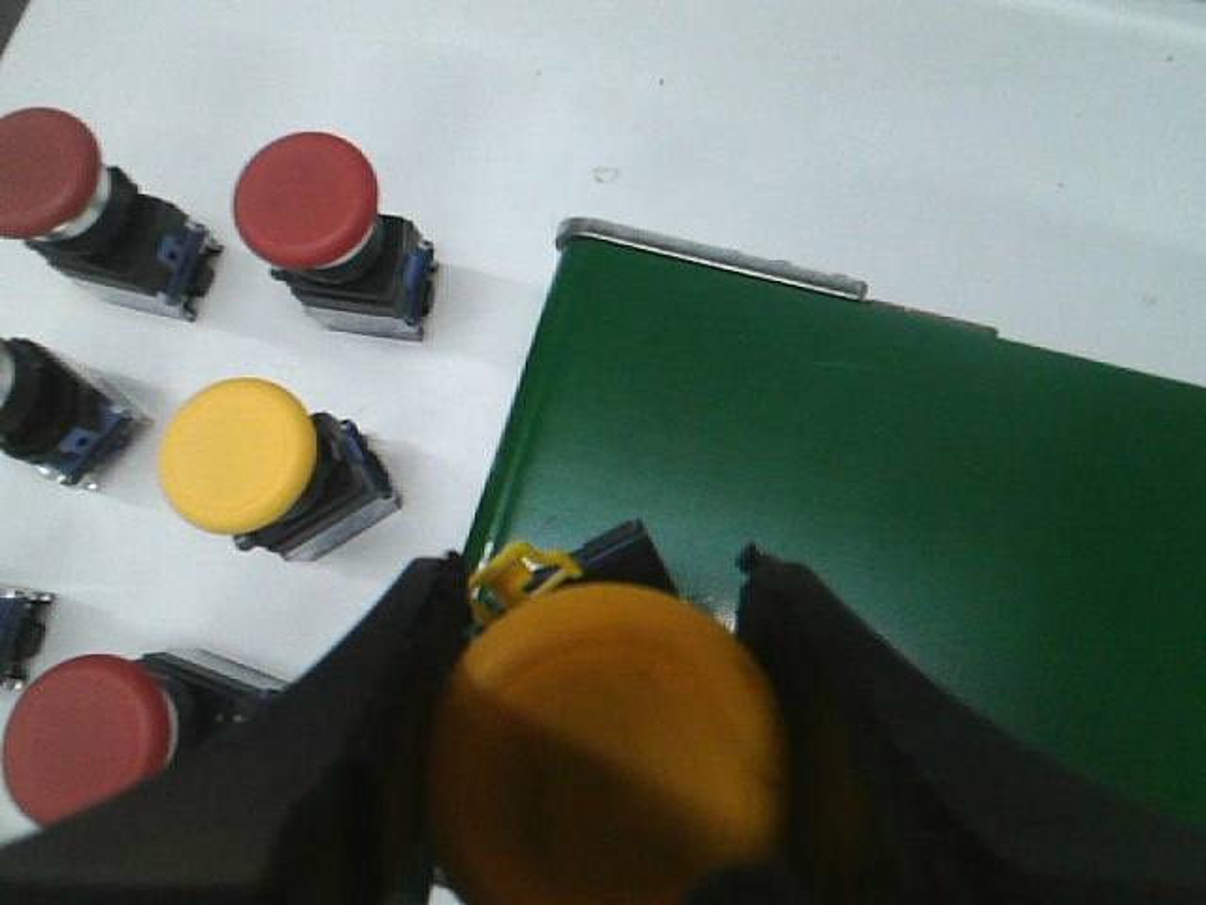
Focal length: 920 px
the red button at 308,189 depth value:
9.5 inches
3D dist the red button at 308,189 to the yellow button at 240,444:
2.7 inches
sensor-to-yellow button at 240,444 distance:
8.8 inches
